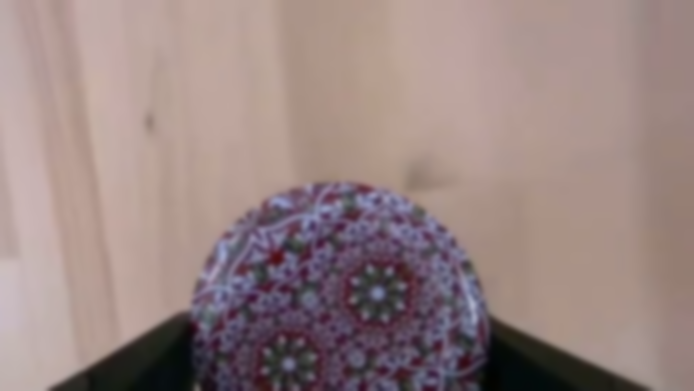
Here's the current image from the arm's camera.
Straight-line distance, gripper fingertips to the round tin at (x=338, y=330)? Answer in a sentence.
Distance is 1.8 cm.
